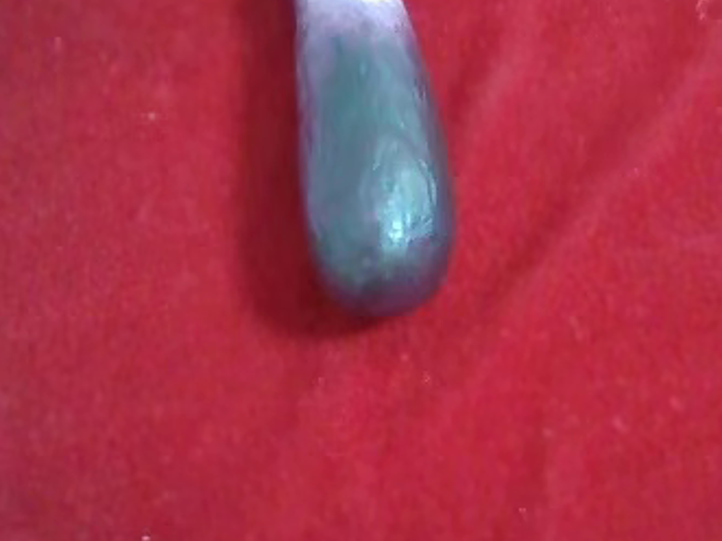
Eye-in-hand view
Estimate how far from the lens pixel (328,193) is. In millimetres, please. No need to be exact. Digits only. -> 357
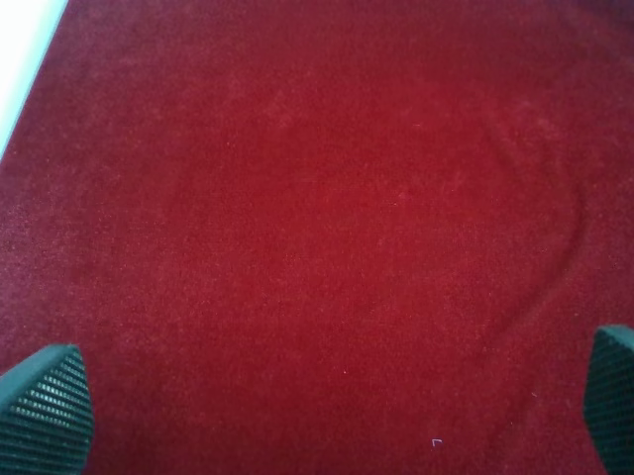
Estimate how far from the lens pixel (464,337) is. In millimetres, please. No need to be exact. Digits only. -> 379
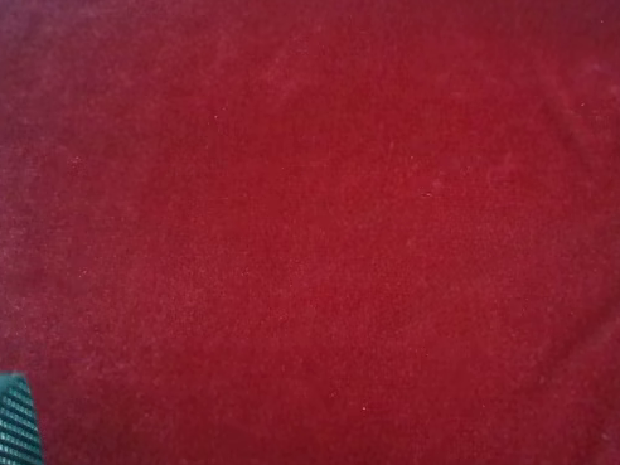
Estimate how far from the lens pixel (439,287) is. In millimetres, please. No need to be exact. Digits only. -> 402
